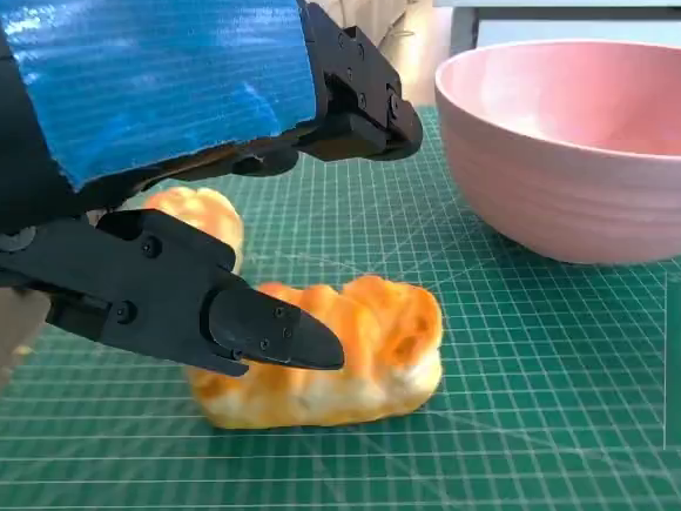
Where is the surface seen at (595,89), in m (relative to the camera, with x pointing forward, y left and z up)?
(0.322, -0.177, 0.115)

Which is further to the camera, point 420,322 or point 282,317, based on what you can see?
point 420,322

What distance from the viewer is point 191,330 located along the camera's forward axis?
0.09m

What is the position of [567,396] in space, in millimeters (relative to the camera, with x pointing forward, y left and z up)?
(209, -102, -63)

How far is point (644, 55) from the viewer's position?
0.30 meters

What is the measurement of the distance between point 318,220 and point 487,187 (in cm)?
12.6

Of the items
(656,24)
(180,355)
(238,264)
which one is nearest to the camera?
(180,355)

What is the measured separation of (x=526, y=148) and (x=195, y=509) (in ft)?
0.66

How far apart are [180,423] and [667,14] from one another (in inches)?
44.05

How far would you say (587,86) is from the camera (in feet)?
1.06

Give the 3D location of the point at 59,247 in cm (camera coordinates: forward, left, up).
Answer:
(7.1, 4.4, 0.1)

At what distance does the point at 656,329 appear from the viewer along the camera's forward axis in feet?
0.79

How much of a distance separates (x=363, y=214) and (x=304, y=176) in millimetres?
75

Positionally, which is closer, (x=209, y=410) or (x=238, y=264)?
(x=209, y=410)

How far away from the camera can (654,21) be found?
35.48 inches

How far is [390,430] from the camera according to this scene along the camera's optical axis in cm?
19.6

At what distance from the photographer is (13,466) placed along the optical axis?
183 millimetres

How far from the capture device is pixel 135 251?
3.26 inches

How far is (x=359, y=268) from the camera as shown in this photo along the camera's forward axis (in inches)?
11.21

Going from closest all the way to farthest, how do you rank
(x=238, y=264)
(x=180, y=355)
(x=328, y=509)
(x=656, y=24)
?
(x=180, y=355) → (x=328, y=509) → (x=238, y=264) → (x=656, y=24)

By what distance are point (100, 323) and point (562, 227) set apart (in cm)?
21.1

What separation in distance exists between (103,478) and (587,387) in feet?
0.70
